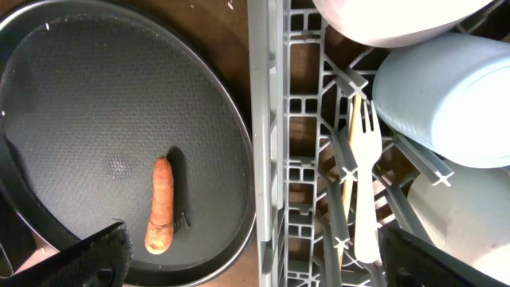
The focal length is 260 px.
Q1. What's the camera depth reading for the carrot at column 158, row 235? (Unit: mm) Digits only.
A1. 302

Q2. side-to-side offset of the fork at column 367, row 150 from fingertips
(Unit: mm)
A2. 92 right

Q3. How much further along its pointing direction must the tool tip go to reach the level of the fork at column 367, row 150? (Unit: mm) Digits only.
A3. 115

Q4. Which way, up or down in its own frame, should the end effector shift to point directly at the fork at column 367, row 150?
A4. down

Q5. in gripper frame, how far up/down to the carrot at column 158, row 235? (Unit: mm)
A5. 153 down

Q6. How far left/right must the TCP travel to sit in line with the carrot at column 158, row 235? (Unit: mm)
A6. 112 left

